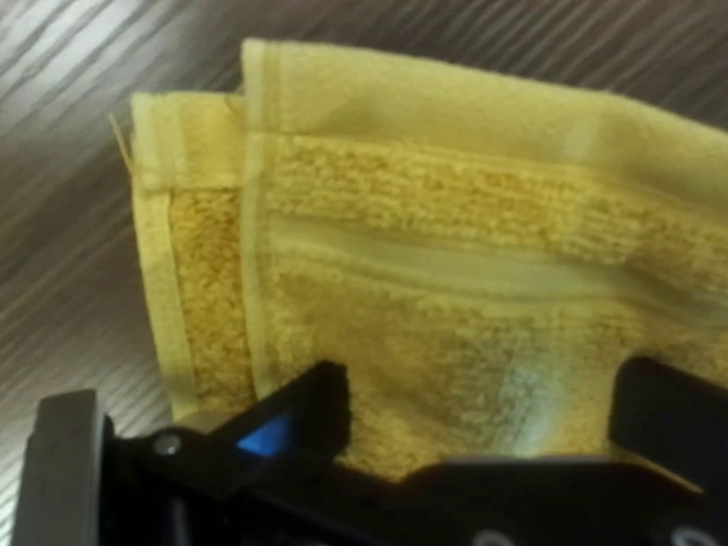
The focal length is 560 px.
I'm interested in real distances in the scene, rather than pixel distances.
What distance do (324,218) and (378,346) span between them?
3.5cm

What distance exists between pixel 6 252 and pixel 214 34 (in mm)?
76

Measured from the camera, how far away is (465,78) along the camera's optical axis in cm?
12.0

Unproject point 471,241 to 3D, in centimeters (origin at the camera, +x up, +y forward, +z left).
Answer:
(0.7, 13.0, -2.5)

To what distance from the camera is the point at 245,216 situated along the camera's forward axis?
0.134m

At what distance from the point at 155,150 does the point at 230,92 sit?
0.076 feet

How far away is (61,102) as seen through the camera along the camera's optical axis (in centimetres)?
13.3

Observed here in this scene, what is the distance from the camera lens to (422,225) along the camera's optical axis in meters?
0.129

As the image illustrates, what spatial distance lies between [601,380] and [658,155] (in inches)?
2.25

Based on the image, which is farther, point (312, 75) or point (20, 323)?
point (20, 323)

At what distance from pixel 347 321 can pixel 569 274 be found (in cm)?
5.5

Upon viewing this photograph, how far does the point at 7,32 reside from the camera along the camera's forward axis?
0.128 metres

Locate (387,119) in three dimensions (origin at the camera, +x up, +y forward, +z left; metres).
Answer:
(0.034, 0.124, -0.005)

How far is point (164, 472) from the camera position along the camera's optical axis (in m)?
0.088

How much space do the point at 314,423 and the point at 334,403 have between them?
0.033ft

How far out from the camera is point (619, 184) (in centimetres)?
12.5

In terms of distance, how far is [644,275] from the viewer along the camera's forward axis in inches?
5.16

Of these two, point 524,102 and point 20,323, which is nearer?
point 524,102

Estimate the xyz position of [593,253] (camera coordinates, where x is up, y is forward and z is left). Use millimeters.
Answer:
(5, 130, -54)

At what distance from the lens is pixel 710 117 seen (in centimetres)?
14.3

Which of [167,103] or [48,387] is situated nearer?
[167,103]
